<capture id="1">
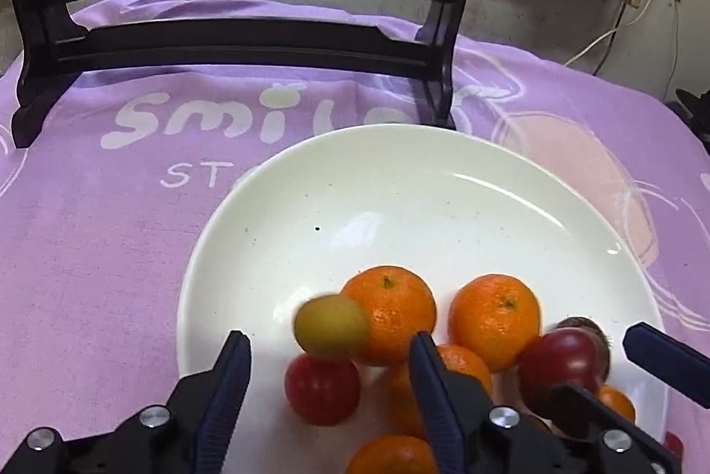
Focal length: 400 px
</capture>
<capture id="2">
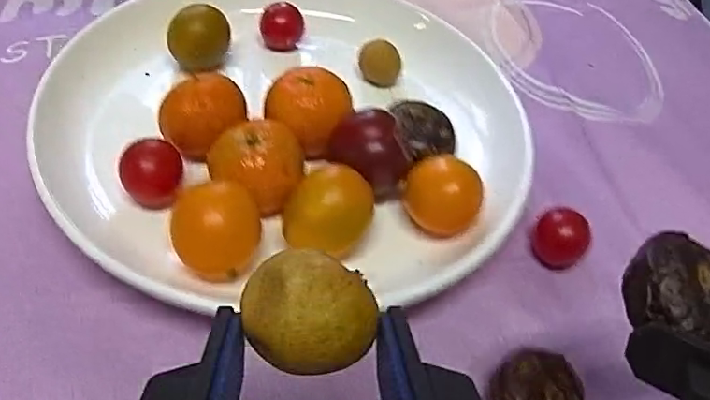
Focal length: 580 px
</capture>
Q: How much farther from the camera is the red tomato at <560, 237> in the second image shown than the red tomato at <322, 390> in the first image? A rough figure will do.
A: 12 cm.
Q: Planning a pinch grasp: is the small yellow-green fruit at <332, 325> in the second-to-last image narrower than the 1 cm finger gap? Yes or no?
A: No.
